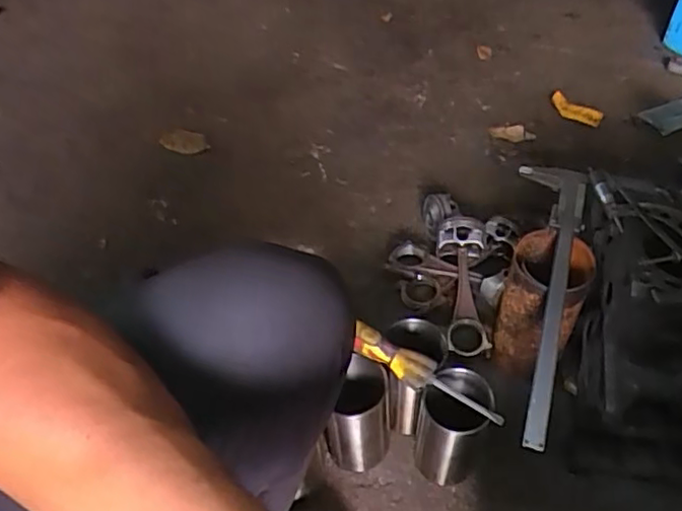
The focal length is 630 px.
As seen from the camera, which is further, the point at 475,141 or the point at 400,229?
the point at 475,141

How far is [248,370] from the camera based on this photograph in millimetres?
387

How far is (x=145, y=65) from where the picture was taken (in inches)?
55.79

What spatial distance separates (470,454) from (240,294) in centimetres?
51.9

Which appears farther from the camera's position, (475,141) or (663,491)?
(475,141)

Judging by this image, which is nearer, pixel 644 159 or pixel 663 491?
pixel 663 491

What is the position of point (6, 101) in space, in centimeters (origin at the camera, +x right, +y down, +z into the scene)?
(-63.0, -29.4, 130.3)

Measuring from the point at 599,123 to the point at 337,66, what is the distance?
22.47 inches

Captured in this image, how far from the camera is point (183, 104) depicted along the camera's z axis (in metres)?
1.303

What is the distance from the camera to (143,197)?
1.119 metres

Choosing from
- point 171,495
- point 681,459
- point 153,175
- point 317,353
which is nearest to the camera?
point 171,495

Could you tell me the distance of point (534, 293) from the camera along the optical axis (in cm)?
70.2

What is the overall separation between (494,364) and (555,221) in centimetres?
21.3

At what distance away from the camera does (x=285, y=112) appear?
4.306ft

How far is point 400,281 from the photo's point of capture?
930 millimetres

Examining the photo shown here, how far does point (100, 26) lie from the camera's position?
153.5 centimetres

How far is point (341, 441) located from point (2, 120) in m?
0.958

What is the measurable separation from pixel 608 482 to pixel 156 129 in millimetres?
969

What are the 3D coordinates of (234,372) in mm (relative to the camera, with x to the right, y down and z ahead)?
(-62, 70, 387)

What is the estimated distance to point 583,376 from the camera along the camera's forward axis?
2.392 ft

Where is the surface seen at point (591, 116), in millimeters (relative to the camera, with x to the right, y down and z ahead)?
(488, -273, 1182)

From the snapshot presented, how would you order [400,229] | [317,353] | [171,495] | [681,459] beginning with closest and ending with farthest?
1. [171,495]
2. [317,353]
3. [681,459]
4. [400,229]

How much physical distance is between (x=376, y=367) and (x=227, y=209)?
48.0 cm
